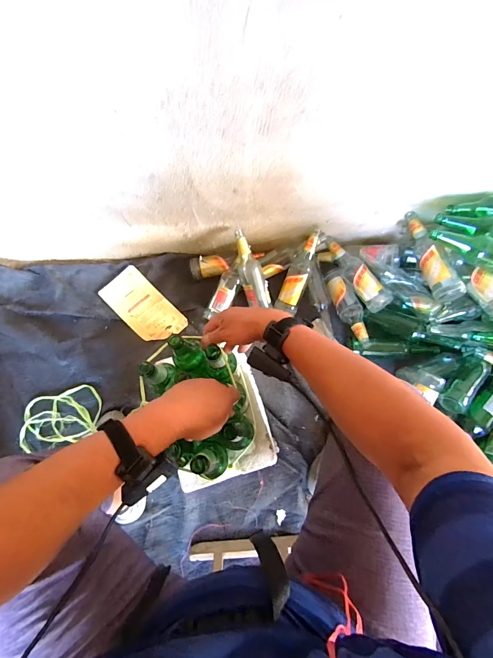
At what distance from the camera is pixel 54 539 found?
1.004 ft

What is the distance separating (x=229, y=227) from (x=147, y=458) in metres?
0.708

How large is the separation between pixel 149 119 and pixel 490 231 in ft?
2.557

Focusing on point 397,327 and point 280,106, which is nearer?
point 280,106

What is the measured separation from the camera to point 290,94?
1.834ft

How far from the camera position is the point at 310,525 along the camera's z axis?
0.453m

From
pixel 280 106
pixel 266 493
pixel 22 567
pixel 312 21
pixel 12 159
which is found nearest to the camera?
pixel 22 567

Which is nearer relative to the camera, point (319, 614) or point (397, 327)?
point (319, 614)

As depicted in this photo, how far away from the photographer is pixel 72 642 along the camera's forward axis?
1.133ft

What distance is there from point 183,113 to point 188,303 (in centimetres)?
54.0

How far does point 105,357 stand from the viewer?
36.53 inches

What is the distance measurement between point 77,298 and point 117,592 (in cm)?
81.2

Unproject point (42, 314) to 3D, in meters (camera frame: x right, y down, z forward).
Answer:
(-0.616, -0.042, 0.967)

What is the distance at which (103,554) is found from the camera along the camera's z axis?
0.398 metres

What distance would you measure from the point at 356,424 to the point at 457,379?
2.109 ft

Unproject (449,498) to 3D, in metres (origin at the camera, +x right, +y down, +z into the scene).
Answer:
(0.159, 0.133, 0.252)

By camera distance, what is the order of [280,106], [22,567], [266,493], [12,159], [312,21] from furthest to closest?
[12,159] > [266,493] > [280,106] > [312,21] > [22,567]

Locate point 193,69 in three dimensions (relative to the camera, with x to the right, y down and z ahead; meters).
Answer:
(-0.086, -0.418, 0.517)

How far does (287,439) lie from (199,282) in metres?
0.544

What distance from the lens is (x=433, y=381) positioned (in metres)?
0.820

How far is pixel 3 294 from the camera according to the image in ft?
3.214

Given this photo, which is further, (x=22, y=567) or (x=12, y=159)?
(x=12, y=159)

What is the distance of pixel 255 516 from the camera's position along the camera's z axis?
2.664ft
